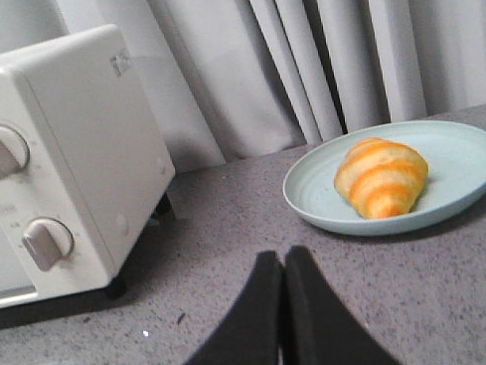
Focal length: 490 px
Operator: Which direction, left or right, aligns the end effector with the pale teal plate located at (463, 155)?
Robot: Going by the photo, right.
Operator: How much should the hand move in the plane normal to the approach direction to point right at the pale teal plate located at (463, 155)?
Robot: The gripper should go 175mm right and 98mm down.
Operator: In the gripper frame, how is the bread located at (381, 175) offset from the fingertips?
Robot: Move 84mm right, 92mm down and 281mm forward.
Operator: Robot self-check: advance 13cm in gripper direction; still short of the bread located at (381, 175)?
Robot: Yes
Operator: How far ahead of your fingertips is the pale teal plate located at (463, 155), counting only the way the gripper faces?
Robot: About 341mm, forward only.
